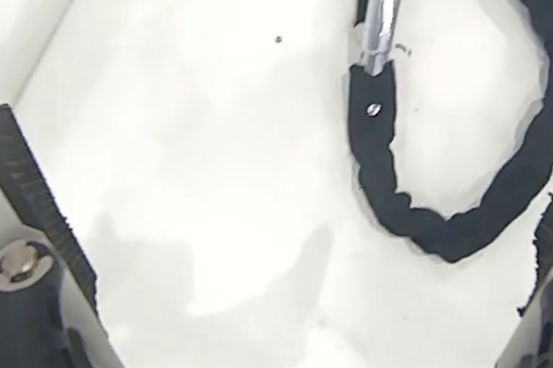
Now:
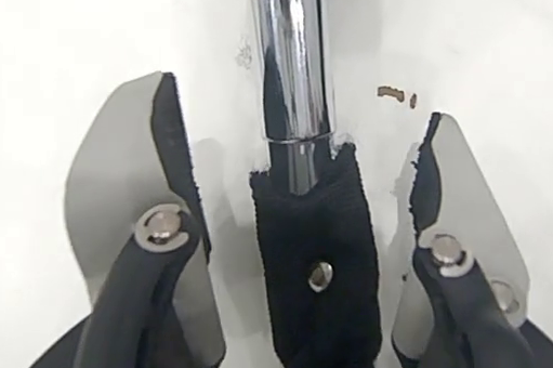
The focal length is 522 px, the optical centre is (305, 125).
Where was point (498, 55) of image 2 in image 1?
[447, 41]
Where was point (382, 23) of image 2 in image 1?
[401, 16]
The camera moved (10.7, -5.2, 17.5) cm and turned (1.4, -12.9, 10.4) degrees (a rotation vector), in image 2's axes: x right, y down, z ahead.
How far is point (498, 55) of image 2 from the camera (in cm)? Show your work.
Same point in image 1: (447, 41)
Lens distortion: small
Without the rotation = (447, 41) rotated by (-1.4, 12.9, -10.4) degrees = (564, 10)
Parallax in x = 564 - 498 = 66 px
Pixels from centre = 564 - 305 = 259 px
Depth = (focal length · move right - pixels from centre · move ahead) / parallax = (522 · 10.7 - 259 · 17.5) / 66 = (5585.4 - 4532.5) / 66 = 1052.9 / 66 = 16.0 cm
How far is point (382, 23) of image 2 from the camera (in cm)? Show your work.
Same point in image 1: (401, 16)
Lens distortion: small
Without the rotation = (401, 16) rotated by (-1.4, 12.9, -10.4) degrees = (506, -5)
Parallax in x = 506 - 382 = 124 px
Pixels from centre = 506 - 305 = 201 px
Depth = (focal length · move right - pixels from centre · move ahead) / parallax = (522 · 10.7 - 201 · 17.5) / 124 = (5585.4 - 3517.5) / 124 = 2067.9 / 124 = 16.7 cm
